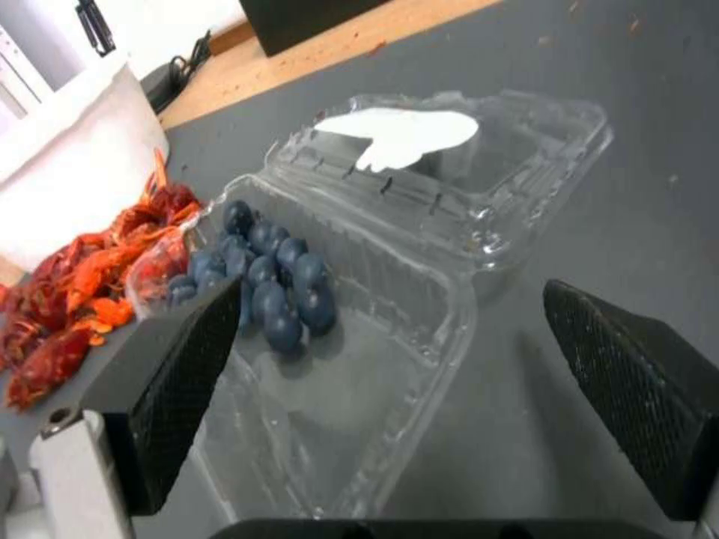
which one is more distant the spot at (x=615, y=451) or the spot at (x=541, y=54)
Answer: Probably the spot at (x=541, y=54).
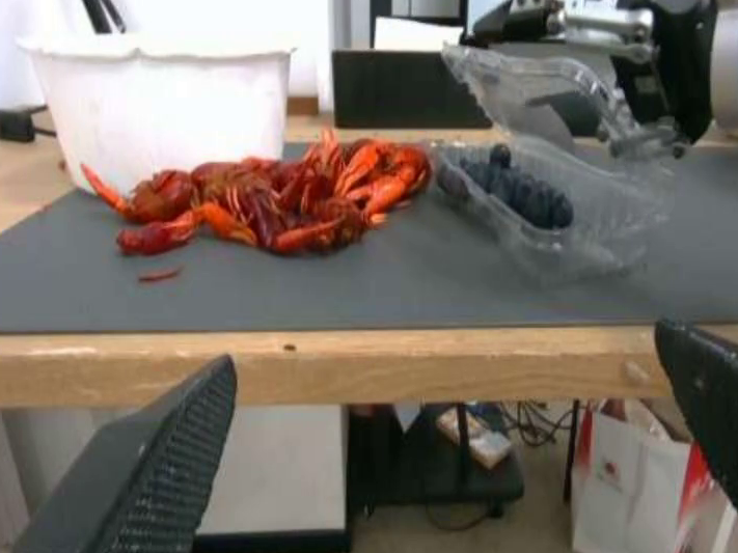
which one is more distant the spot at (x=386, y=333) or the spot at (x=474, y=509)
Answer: Probably the spot at (x=474, y=509).
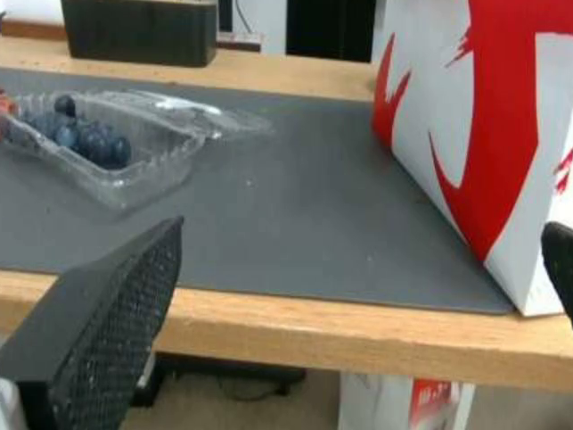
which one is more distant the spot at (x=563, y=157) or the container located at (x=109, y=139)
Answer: Probably the container located at (x=109, y=139).
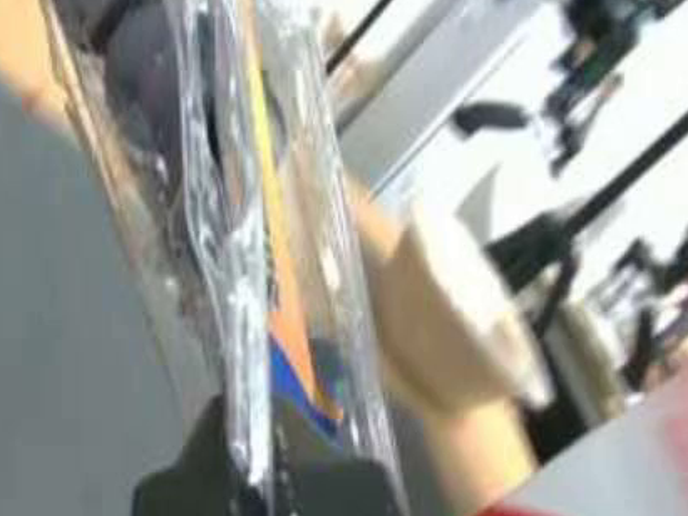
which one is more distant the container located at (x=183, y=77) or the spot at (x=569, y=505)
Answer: Probably the spot at (x=569, y=505).
